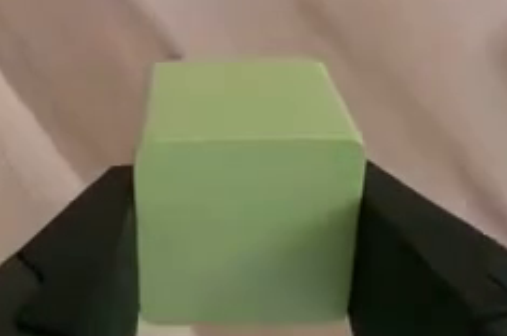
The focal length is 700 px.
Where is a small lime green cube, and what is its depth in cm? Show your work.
Pixel: (247, 190)
Opposite edges: (134, 191), (361, 191)
Apparent size = 361 − 134 = 227 px
Physical size ≈ 2.9 cm
Depth = focal length × physical size ÷ apparent size = 700 × 2.9 ÷ 227 = 8.9 cm
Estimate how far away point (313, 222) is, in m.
0.091
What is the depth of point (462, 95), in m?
0.162
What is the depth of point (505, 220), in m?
0.163
